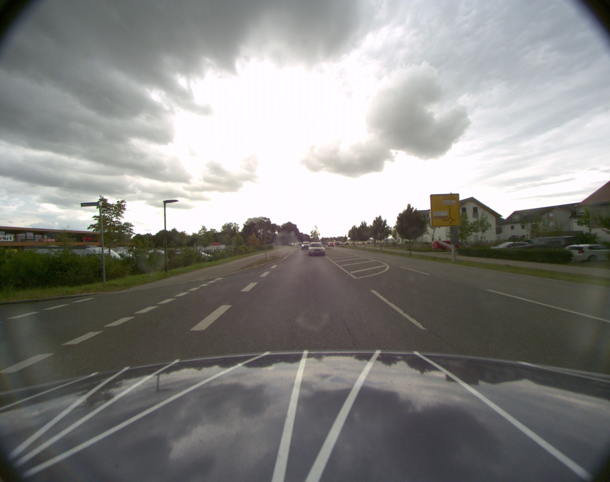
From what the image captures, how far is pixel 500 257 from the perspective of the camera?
2168 cm

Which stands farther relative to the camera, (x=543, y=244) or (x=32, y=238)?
(x=32, y=238)

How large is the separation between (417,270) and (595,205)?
33.1 metres

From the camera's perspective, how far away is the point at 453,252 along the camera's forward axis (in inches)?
1264

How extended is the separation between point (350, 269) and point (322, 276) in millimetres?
2822

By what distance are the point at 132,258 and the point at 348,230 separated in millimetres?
57357

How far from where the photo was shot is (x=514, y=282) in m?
8.13

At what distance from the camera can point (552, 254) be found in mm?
16894

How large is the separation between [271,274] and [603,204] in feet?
132

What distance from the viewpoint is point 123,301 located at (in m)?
6.99

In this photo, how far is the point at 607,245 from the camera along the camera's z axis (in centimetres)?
2354

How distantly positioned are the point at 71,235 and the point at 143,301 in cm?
3578

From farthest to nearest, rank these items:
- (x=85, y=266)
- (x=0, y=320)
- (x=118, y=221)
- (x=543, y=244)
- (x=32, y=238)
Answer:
(x=32, y=238), (x=543, y=244), (x=118, y=221), (x=85, y=266), (x=0, y=320)

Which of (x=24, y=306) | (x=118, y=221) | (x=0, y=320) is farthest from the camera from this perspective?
(x=118, y=221)

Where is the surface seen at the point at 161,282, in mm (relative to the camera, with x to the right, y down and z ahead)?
(-7036, 1892, 10392)

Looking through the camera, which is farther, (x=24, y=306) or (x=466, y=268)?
(x=466, y=268)

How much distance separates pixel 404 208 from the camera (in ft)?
95.6

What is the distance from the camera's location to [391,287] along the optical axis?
24.6ft

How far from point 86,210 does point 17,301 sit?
3.80m

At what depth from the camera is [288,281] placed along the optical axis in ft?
29.5

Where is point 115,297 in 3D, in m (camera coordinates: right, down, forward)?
(-6.96, 1.97, 7.82)

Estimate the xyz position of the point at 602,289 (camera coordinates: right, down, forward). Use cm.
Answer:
(1015, 158, 734)

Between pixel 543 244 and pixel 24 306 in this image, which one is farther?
pixel 543 244
